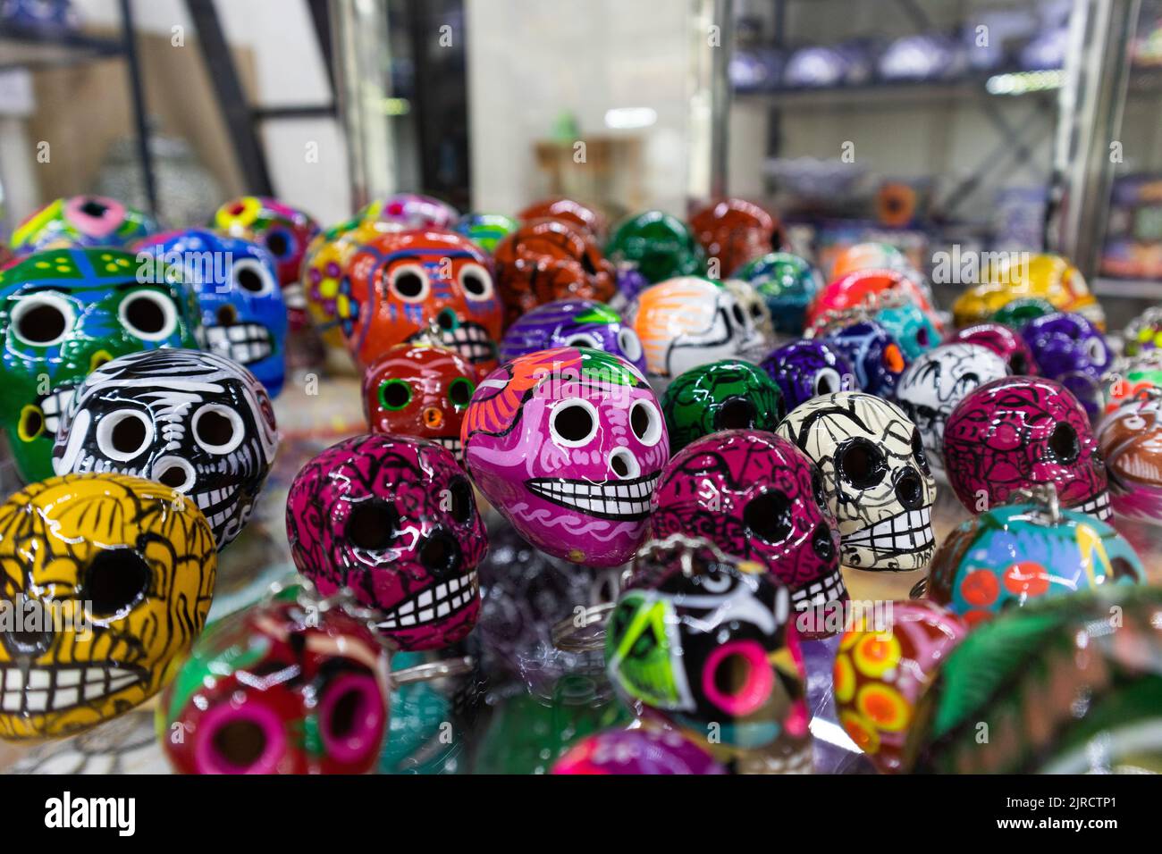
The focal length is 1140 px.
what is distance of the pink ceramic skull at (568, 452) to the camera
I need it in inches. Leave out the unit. 12.8
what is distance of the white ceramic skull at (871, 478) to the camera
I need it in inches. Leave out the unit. 13.4
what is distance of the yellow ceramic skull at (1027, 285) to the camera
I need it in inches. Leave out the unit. 20.4
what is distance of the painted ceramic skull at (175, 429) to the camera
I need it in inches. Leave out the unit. 13.2
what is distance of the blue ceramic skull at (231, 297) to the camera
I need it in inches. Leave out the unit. 17.6
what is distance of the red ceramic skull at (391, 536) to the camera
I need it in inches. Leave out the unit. 12.1
